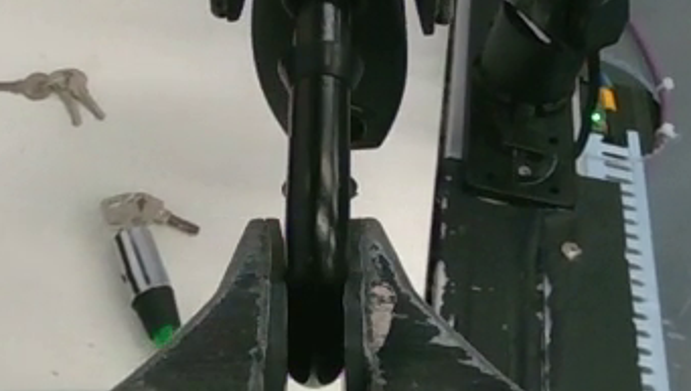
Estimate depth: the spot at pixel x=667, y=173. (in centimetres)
About 56.6 centimetres from the camera.
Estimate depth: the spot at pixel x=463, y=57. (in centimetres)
About 59.7 centimetres from the camera.
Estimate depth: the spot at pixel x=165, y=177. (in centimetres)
About 49.8 centimetres from the camera.
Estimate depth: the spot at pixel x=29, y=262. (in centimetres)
About 45.0 centimetres from the camera.
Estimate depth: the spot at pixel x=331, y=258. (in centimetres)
About 11.8 centimetres from the camera.
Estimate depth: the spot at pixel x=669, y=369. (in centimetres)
About 47.7 centimetres from the camera.
